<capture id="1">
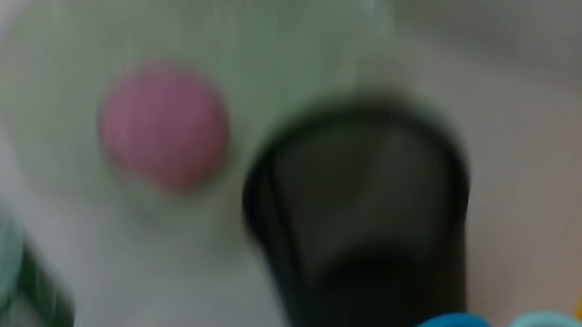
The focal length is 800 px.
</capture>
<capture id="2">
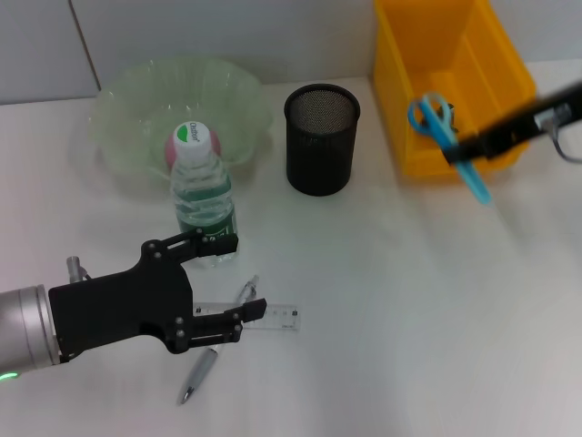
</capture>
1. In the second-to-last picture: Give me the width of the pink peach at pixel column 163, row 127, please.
The pink peach at pixel column 163, row 127: about 68 mm.
